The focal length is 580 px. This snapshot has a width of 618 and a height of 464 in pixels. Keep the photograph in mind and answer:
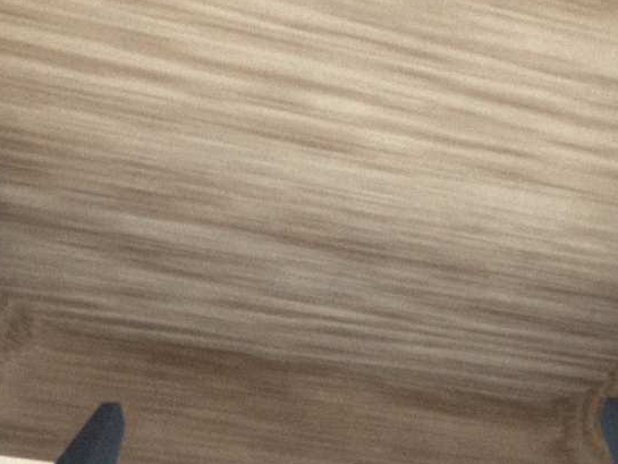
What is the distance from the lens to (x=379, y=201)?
0.599ft

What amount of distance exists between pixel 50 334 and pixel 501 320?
0.528ft

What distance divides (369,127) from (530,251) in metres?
0.071

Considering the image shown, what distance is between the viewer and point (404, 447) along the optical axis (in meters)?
0.204

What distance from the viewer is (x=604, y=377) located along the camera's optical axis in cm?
22.6

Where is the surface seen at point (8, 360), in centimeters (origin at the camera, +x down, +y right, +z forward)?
(4.2, -9.8, 19.7)

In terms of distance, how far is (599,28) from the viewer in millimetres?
150

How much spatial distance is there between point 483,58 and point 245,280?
0.345 ft

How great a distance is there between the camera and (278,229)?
0.190 meters

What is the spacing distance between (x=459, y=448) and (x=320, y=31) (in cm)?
15.0

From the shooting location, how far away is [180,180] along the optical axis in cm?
18.0

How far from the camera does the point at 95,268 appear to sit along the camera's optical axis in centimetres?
20.1

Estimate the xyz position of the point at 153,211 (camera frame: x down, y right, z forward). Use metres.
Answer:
(-0.007, -0.049, 0.187)

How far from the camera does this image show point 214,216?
0.615ft
